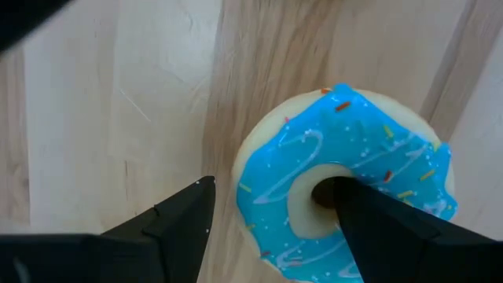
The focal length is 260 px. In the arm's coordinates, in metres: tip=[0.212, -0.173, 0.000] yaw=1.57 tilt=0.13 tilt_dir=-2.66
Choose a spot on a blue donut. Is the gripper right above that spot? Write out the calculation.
Blue donut: pixel (321, 147)
Where the gripper would land: (276, 188)
Error right in the picture ≈ 0.013 m
Error up in the picture ≈ 0.024 m
Picture right, in the arm's axes = (cos(yaw), sin(yaw)) = (cos(1.57), sin(1.57)) = (0.001, 1.000)
Picture up, in the arm's axes = (-sin(yaw), cos(yaw)) = (-1.000, 0.001)
Move = error right × picture right + error up × picture up = 0.013 × (0.001, 1.000) + 0.024 × (-1.000, 0.001) = (-0.024, 0.013) m
New position = tip + move = (0.212, -0.173) + (-0.024, 0.013) = (0.188, -0.160) m
Length of the move = √((-0.024)² + 0.013²) = 0.027 m
Lined up (within 0.02 m)? 0.027 ≥ 0.02, so no
